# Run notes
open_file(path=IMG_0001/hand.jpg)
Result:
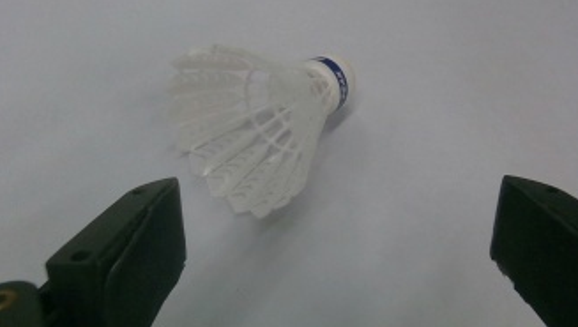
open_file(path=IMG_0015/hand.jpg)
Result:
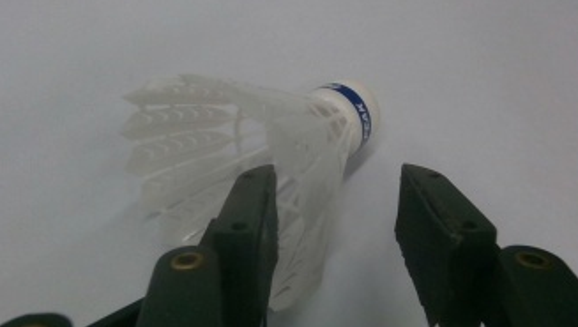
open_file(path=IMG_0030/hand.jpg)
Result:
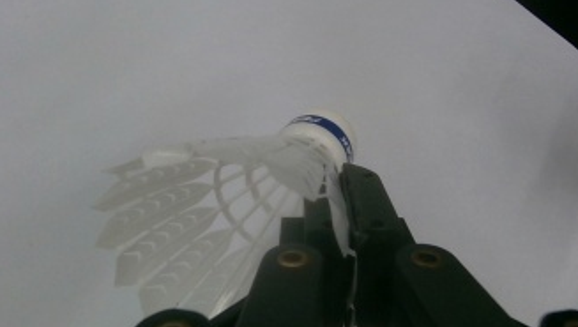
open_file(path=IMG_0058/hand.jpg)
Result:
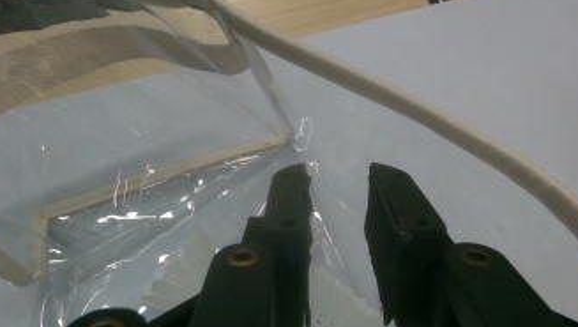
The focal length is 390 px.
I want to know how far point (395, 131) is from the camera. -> 37.0 cm
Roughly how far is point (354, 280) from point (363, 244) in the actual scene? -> 3.0 cm
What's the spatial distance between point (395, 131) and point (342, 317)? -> 18.1 cm
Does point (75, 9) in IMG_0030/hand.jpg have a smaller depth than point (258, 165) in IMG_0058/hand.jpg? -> yep
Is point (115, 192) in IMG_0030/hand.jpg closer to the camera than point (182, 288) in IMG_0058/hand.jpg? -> yep
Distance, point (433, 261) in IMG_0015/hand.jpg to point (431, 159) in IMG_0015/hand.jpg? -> 8.3 cm
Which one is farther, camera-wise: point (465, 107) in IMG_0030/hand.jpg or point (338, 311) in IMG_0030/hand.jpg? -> point (465, 107) in IMG_0030/hand.jpg
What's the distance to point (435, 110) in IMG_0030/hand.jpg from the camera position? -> 28.6 cm
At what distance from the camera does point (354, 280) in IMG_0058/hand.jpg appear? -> 30.4 cm
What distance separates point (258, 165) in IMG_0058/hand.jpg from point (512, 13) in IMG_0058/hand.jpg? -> 38.4 cm
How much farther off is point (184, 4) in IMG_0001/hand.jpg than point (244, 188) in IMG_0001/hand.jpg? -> 4.4 cm
